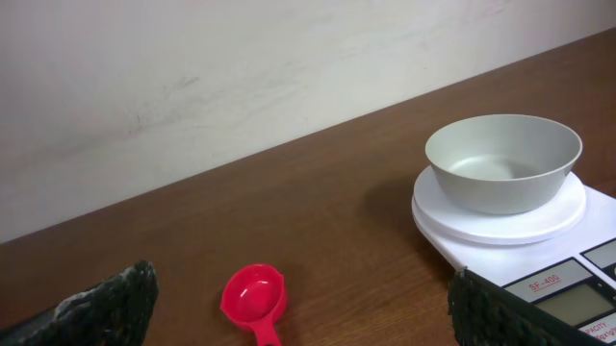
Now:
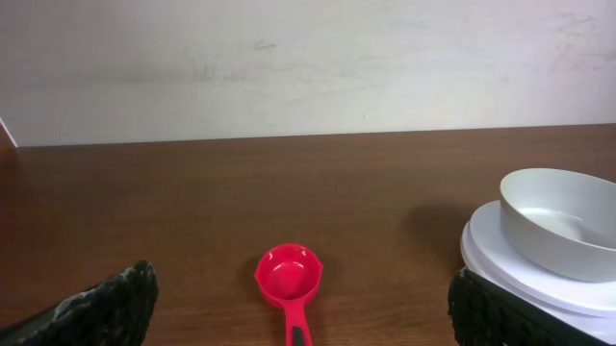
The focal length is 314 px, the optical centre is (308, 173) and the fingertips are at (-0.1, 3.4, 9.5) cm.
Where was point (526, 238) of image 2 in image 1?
[464, 192]
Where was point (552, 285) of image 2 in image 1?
[498, 227]
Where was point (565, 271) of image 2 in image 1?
[506, 209]
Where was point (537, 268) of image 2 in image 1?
[482, 215]
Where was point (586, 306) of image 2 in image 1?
[532, 234]
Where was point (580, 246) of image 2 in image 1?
[512, 183]
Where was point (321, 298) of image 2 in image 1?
[292, 308]
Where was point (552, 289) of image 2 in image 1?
[499, 230]
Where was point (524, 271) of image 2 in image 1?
[471, 222]
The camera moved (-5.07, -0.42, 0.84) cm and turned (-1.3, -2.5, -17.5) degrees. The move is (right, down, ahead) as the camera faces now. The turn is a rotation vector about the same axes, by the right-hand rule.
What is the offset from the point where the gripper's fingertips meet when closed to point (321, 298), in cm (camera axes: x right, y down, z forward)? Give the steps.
Same point in image 1: (292, 308)
Lens distortion: small
Without the rotation = (292, 308) rotated by (1.3, 2.5, 17.5) degrees = (267, 290)
Parallax in x = 267 - 321 = -54 px
Pixels from centre = 267 - 308 = -41 px
Depth = (focal length * move right - pixels from centre * move ahead) / parallax = (314 * (-5.07) - (-41) * 0.84) / (-54) = (-1591.98 - (-34.44)) / (-54) = -1557.54 / (-54) = 28.8 cm
Right of the camera = (x - centre x) * depth / focal length = (321 - 308) * 28.8 / 314 = 1.2 cm
Down from the camera = (y - centre y) * depth / focal length = (298 - 173) * 28.8 / 314 = 11.5 cm
From the fingertips = (right, down, depth) - fingertips = (1.2, 11.5, 28.8) - (-0.1, 3.4, 9.5) = (1.3, 8.1, 19.3) cm
Between the fingers? no
